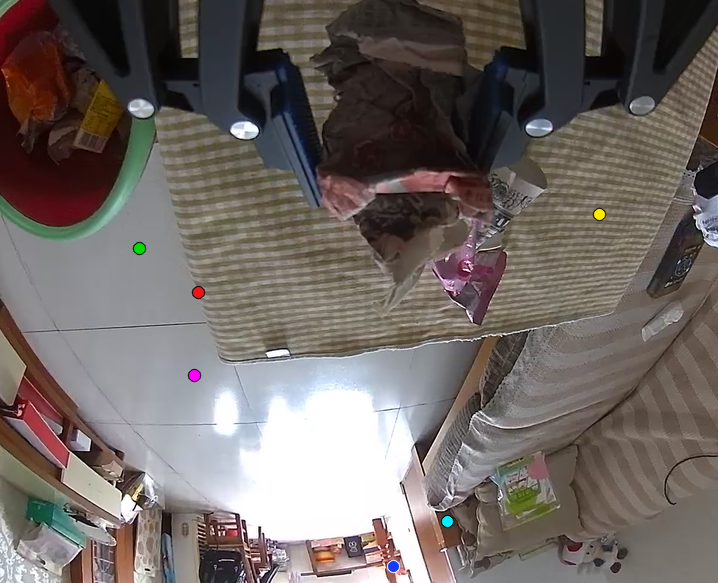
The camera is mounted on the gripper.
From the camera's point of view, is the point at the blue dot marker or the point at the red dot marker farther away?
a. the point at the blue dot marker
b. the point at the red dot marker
a
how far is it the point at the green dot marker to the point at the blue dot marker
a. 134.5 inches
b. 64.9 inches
a
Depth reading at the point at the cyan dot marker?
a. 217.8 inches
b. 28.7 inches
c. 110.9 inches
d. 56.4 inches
d
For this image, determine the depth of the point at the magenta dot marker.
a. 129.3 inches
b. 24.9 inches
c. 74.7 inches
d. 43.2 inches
d
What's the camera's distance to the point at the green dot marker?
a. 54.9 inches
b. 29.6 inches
b
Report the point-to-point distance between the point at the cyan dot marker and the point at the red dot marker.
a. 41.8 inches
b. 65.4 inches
b
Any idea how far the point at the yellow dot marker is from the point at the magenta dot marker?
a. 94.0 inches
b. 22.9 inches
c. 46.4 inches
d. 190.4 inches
c
